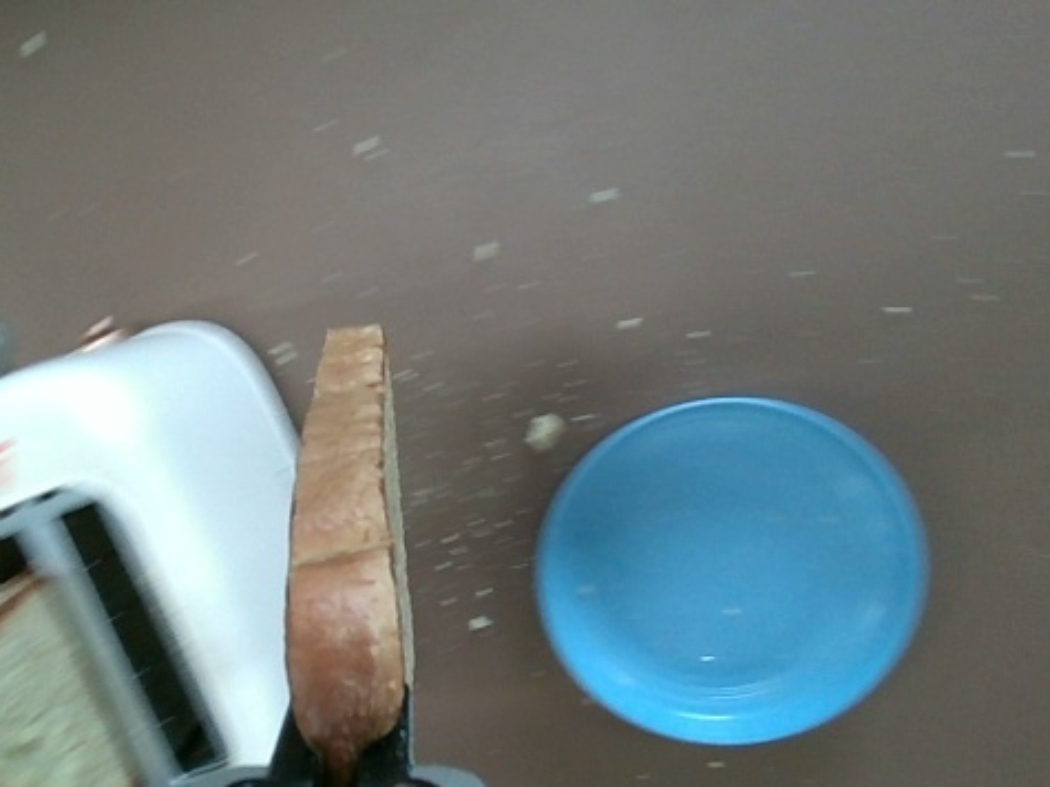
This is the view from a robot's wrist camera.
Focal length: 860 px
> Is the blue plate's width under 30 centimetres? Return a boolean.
True
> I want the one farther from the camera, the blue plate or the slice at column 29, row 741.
blue plate
